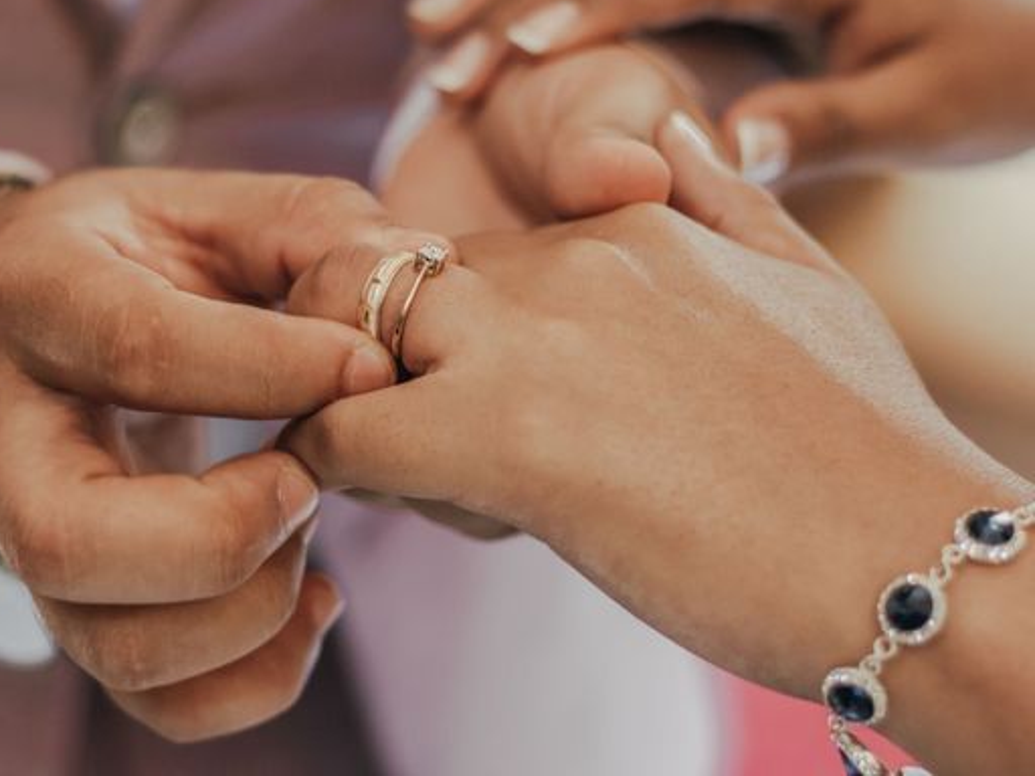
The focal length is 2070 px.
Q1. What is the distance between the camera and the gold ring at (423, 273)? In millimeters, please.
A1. 342 mm

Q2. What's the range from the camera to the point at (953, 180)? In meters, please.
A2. 0.473 m

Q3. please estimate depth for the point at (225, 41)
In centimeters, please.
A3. 49.5 cm

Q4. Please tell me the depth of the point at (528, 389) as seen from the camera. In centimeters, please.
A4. 32.2 cm

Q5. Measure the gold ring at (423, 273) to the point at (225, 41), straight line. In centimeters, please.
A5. 17.0 cm

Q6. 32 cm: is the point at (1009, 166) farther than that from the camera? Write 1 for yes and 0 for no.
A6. 1

